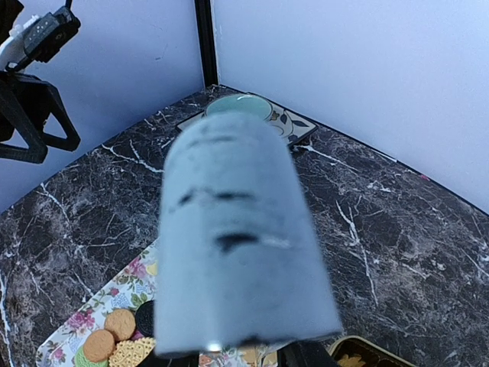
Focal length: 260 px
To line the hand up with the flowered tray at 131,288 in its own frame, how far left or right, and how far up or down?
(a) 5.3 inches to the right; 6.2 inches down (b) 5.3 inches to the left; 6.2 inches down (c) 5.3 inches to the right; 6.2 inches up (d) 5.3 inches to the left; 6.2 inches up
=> b
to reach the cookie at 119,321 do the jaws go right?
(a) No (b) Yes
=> a
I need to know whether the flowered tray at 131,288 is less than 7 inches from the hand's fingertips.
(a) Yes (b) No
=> b
